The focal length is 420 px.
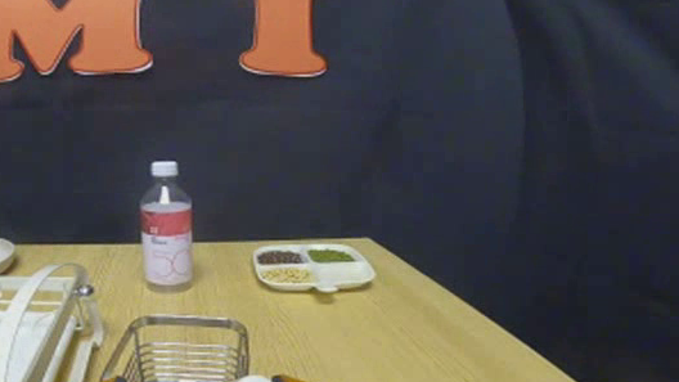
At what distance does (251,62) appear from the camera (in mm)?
764

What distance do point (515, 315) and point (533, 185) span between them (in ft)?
1.11

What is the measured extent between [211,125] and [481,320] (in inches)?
23.30

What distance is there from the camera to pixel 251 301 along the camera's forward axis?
1.482 ft

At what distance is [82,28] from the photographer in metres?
0.64

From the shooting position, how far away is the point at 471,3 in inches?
34.01

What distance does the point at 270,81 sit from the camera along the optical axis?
0.78 metres

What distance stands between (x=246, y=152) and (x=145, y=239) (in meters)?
0.39

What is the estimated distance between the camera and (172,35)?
2.302 ft

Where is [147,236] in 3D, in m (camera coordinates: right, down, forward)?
(-0.209, 0.055, 0.424)

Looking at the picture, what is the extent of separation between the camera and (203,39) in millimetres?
725

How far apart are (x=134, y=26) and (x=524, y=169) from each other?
0.88m

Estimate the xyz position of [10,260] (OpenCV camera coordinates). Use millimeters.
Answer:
(-443, 103, 440)

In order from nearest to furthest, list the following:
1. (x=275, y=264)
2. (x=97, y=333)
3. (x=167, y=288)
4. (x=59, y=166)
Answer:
(x=97, y=333) < (x=167, y=288) < (x=275, y=264) < (x=59, y=166)

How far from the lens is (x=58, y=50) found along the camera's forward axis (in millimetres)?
626

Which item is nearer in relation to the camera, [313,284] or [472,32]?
[313,284]

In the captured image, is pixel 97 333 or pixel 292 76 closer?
pixel 97 333

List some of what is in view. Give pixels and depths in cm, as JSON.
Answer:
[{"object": "divided tray", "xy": [314, 266], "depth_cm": 54.2}, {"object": "bottle", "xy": [166, 225], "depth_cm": 42.1}]
